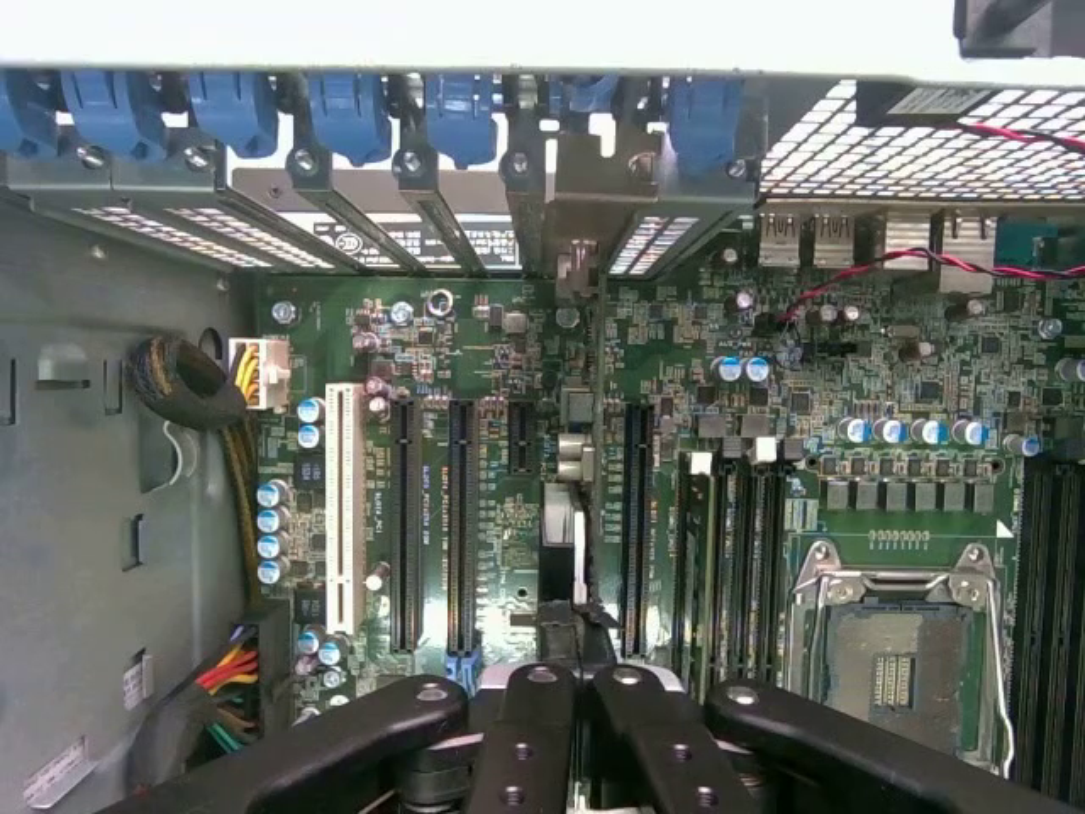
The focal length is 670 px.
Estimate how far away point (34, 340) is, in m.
0.143
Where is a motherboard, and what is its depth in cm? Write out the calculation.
Location: (773, 473)
Edge pixels: (260, 462), (1023, 520)
Apparent size = √((1023 − 260)² + (520 − 462)²) = 765 px
True size ≈ 27.3 cm
Distance = focal length × true size ÷ apparent size = 670 × 27.3 ÷ 765 = 23.9 cm
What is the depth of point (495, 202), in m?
0.141
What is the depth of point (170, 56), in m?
0.084
